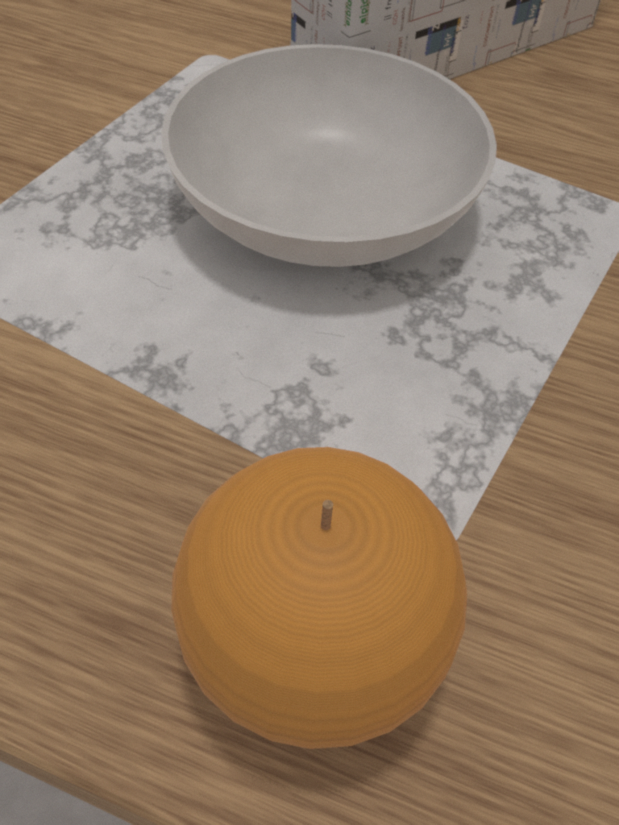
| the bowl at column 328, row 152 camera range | 0.41 m. |
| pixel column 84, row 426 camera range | 0.31 m. |
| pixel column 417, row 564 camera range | 0.20 m. |
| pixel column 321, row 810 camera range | 0.23 m. |
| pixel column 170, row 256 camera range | 0.37 m. |
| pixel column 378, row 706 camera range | 0.20 m. |
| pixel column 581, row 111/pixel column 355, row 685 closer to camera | Pixel column 355, row 685. |
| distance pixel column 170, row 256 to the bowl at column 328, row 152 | 0.11 m. |
